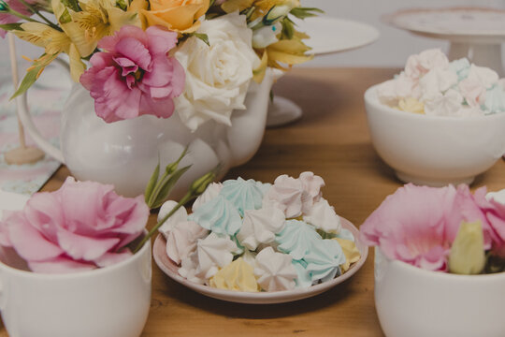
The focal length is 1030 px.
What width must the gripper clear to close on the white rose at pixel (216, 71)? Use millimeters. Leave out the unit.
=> 64
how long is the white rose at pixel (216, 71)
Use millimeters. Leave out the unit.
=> 100
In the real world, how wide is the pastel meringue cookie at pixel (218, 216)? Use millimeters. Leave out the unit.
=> 35
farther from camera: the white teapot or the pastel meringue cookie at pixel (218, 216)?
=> white teapot
